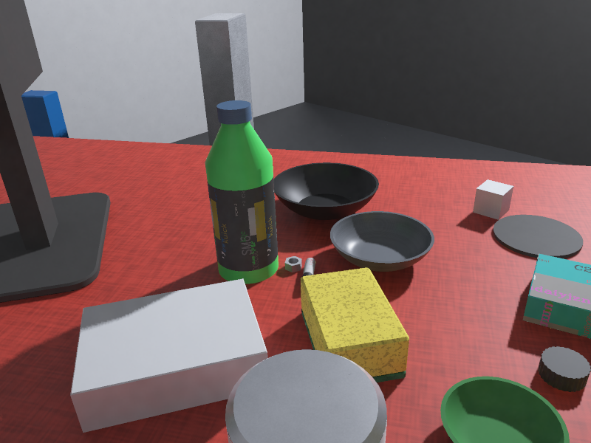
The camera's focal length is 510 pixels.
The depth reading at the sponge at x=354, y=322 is 15.2 inches.
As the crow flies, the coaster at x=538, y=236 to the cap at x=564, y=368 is 8.5 inches.
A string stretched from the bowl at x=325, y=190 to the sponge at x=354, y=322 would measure 12.2 inches.
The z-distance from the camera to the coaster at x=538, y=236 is 21.9 inches.
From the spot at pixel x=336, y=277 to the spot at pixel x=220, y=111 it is 6.9 inches.
